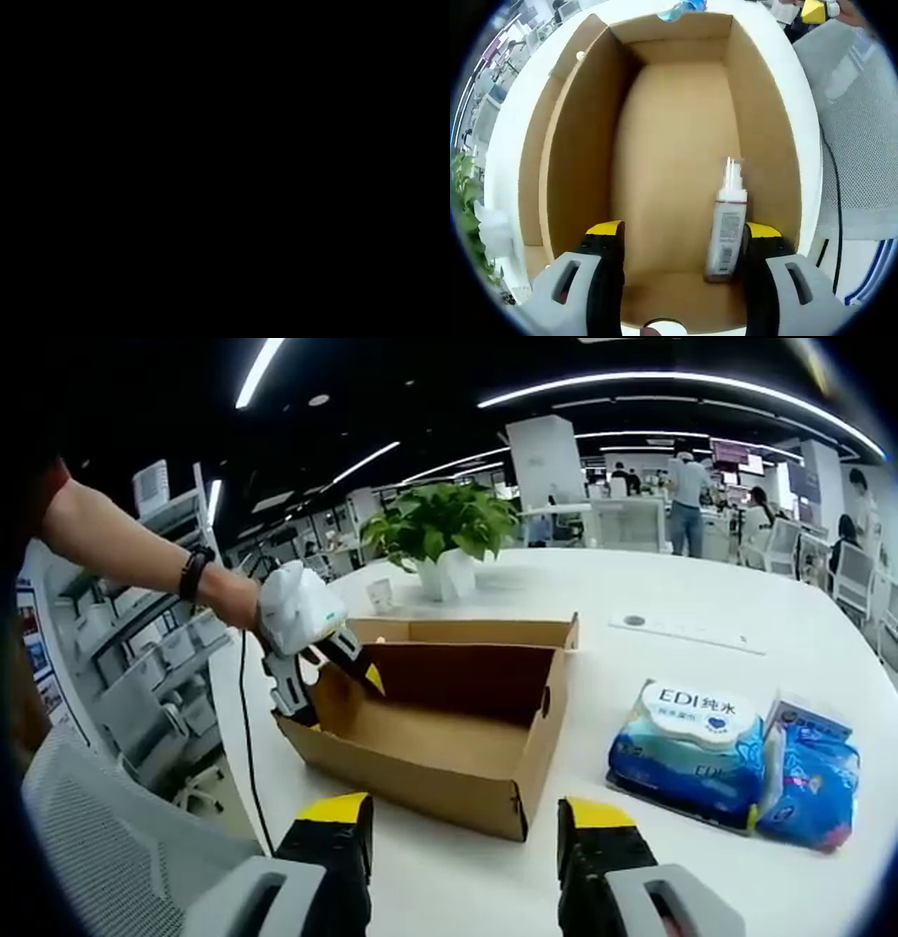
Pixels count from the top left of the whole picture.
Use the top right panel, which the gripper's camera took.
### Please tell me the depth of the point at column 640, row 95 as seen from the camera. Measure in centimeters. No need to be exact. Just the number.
17

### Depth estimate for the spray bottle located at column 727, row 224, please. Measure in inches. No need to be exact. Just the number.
4

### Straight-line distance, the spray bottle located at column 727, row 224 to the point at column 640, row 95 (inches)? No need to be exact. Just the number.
7

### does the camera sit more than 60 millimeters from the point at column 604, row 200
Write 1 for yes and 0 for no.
1

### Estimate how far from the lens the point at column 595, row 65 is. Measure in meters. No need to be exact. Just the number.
0.11

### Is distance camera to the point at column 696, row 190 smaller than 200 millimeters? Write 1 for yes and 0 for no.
1

